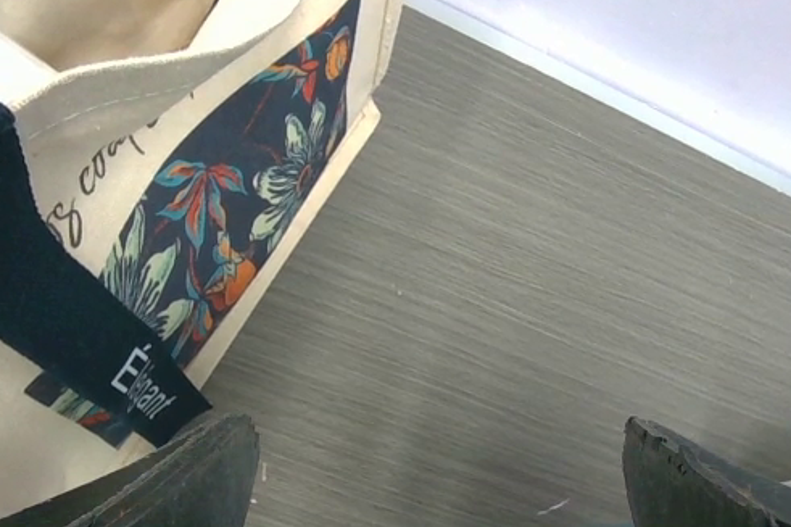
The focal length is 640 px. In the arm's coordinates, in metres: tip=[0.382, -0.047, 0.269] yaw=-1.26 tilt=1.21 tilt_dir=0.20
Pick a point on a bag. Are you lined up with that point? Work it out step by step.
Bag: at (190, 113)
Spot straight below the gripper: (326, 515)
Gap right in the image ~ -0.078 m
Gap up in the image ~ 0.140 m
Image right, in the arm's axes = (cos(yaw), sin(yaw)) = (cos(-1.26), sin(-1.26)) = (0.306, -0.952)
Image up, in the arm's axes = (-sin(yaw), cos(yaw)) = (0.952, 0.306)
Move = gap right * image right + gap up * image up = -0.078 * (0.306, -0.952) + 0.140 * (0.952, 0.306) = (0.109, 0.117) m
New position = tip + move = (0.382, -0.047) + (0.109, 0.117) = (0.491, 0.070) m
Distance to move = sqrt(0.109**2 + 0.117**2) = 0.160 m
Lined up (within 0.02 m)? 0.160 >= 0.02, so no
